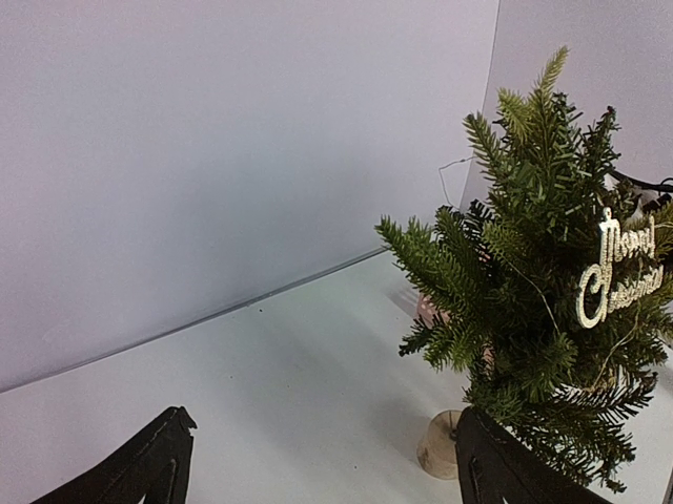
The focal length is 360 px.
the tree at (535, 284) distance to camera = 16 centimeters
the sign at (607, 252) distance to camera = 15 centimeters
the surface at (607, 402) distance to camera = 20 centimeters
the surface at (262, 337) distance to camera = 53 centimeters
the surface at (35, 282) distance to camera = 36 centimeters
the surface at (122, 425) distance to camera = 36 centimeters
